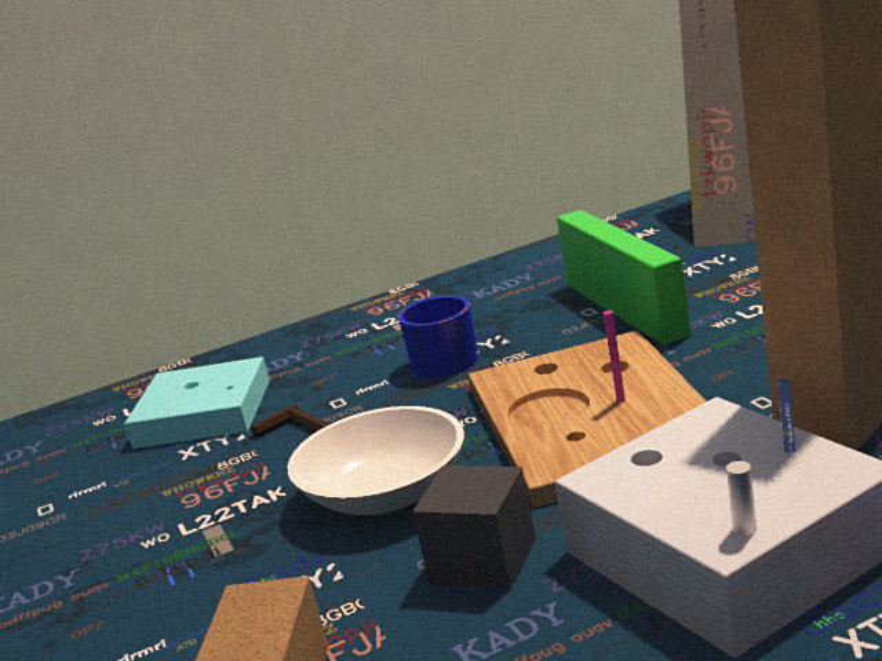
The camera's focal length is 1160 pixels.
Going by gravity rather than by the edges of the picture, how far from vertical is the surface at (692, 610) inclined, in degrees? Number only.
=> 0
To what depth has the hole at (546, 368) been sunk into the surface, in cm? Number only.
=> 0.5
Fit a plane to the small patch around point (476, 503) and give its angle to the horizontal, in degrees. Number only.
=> 0
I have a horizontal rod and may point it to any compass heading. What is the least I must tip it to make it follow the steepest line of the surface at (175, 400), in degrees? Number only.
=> 0
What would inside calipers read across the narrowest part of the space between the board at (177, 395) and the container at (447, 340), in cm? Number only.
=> 8.4
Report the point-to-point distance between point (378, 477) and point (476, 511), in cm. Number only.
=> 10.9
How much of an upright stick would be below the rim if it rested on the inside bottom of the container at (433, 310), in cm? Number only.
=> 2.8
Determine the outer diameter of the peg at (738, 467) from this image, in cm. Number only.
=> 0.8
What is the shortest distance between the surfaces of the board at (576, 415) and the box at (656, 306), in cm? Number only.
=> 0.9
